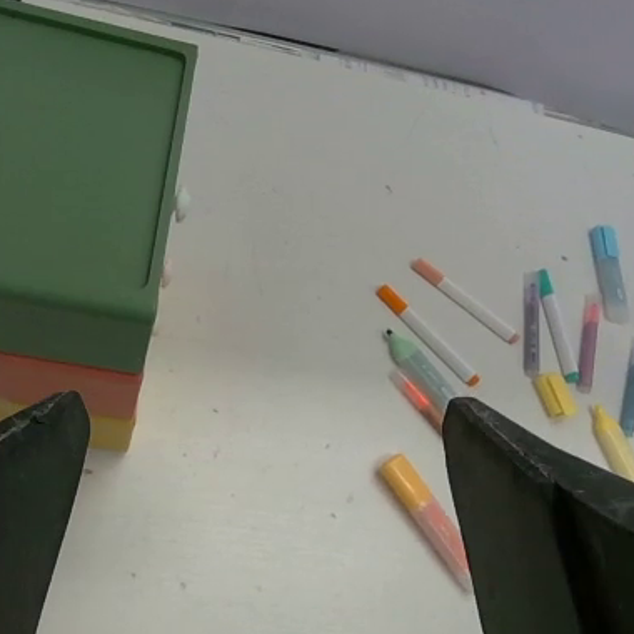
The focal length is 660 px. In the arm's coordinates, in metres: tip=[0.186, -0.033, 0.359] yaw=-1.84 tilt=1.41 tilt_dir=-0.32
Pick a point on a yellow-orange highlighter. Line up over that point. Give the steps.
Yellow-orange highlighter: at (404, 479)
Going straight down, the gripper lands at: (129, 604)
Offset right in the picture ~ 0.200 m
Offset up in the picture ~ 0.098 m
Picture right, in the arm's axes = (cos(yaw), sin(yaw)) = (cos(-1.84), sin(-1.84)) = (-0.266, -0.964)
Picture up, in the arm's axes = (-sin(yaw), cos(yaw)) = (0.964, -0.266)
Move = offset right * picture right + offset up * picture up = 0.200 * (-0.266, -0.964) + 0.098 * (0.964, -0.266) = (0.041, -0.219) m
New position = tip + move = (0.186, -0.033) + (0.041, -0.219) = (0.227, -0.252) m
Distance to move = sqrt(0.041**2 + (-0.219)**2) = 0.223 m
Lined up to begin with (within 0.02 m)? 0.223 >= 0.02, so no
